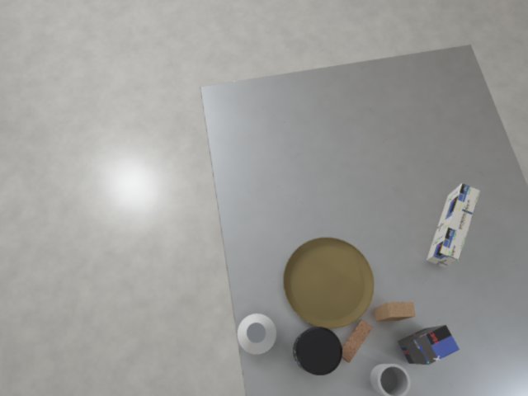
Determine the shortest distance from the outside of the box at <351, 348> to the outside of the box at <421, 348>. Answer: About 0.05 m
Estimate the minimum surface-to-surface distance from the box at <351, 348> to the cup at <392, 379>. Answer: About 0.04 m
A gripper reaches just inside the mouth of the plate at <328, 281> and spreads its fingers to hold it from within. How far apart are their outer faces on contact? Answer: About 0.17 m
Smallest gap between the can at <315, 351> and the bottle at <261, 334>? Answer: About 0.03 m
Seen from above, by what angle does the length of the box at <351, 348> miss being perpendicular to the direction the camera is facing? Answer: About 53 deg
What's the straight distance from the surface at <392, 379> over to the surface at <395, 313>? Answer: About 0.14 m
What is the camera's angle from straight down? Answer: About 19 deg
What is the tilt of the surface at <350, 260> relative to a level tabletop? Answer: About 1 deg
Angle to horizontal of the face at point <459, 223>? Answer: About 0 deg
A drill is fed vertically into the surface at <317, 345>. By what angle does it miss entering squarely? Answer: About 0 deg
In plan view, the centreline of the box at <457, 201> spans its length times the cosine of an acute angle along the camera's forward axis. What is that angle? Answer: About 26 deg
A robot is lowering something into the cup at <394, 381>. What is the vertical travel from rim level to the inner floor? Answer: About 0.06 m
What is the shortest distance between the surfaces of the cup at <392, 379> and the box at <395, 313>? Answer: About 0.07 m
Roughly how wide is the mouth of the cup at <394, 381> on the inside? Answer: About 0.04 m
